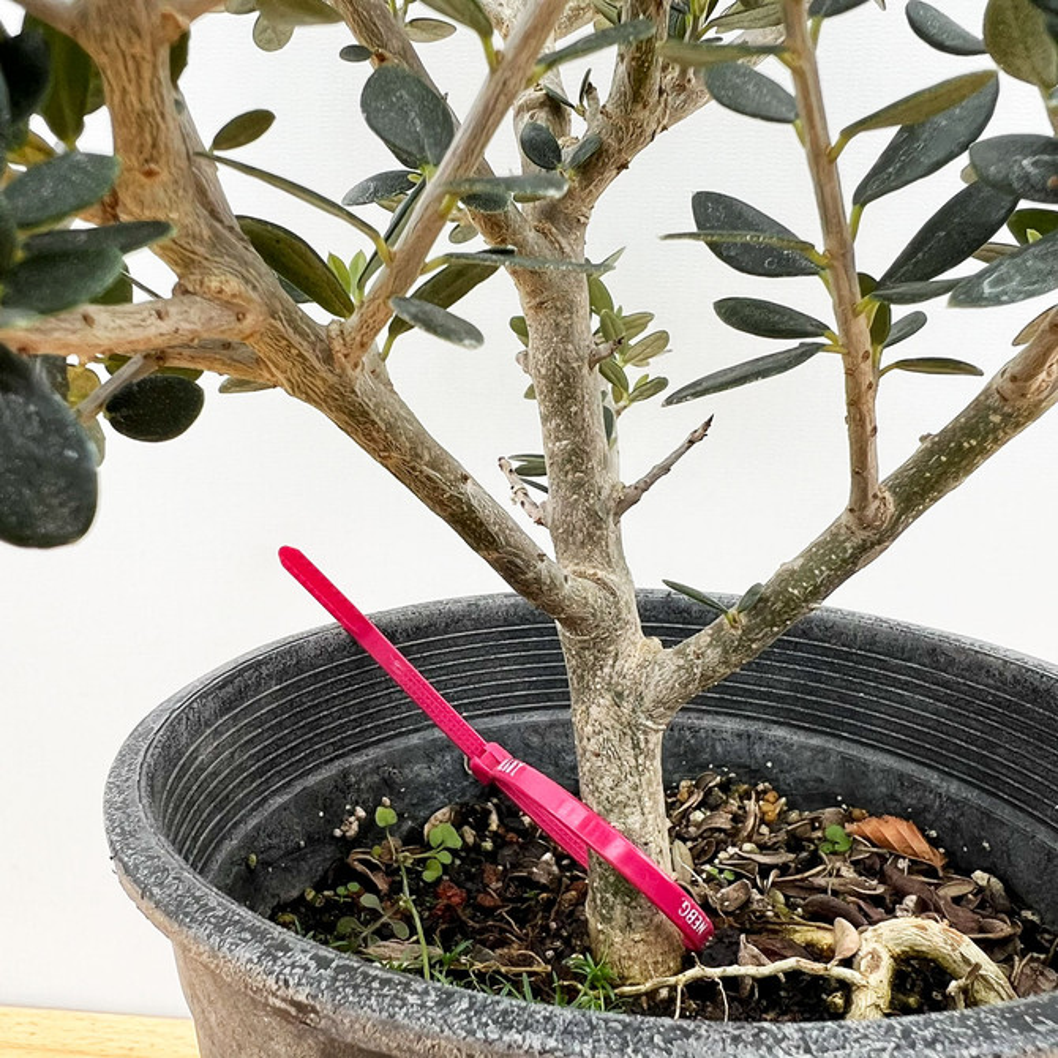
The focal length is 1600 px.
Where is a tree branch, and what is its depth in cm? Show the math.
Location: (660, 469)
Edge pixels: (615, 513), (711, 420)
Size in pixels = sqrt((711 - 615)^2 + (513 - 420)^2) = 134 px
Actual size: about 4.4 cm
Distance = focal length * actual size / size in pixels = 1600 * 4.4 / 134 = 52.5 cm
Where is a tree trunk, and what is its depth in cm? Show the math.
Location: (615, 624)
Edge pixels: (545, 213), (646, 978)
Size in pixels = sqrt((646 - 545)^2 + (978 - 213)^2) = 772 px
Actual size: about 24.8 cm
Distance = focal length * actual size / size in pixels = 1600 * 24.8 / 772 = 51.4 cm
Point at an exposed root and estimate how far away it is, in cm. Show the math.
Location: (870, 965)
Edge pixels: (615, 990), (994, 962)
Size in pixels = sqrt((994 - 615)^2 + (990 - 962)^2) = 380 px
Actual size: about 11.5 cm
Distance = focal length * actual size / size in pixels = 1600 * 11.5 / 380 = 48.4 cm
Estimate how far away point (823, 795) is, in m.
0.597
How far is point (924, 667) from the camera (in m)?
0.576
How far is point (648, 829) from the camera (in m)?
0.516
